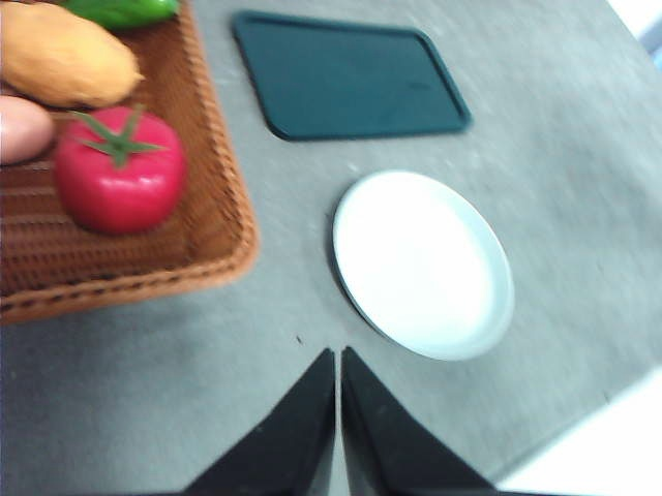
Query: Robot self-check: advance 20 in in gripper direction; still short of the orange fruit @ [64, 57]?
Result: No.
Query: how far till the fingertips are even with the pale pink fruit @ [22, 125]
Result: About 8.1 in.
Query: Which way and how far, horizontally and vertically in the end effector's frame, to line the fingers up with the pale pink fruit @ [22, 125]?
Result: Left 8.0 in and up 1.5 in.
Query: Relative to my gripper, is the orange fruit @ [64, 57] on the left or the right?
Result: Left.
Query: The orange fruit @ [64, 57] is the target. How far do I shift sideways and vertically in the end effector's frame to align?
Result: Left 7.2 in and up 3.2 in.
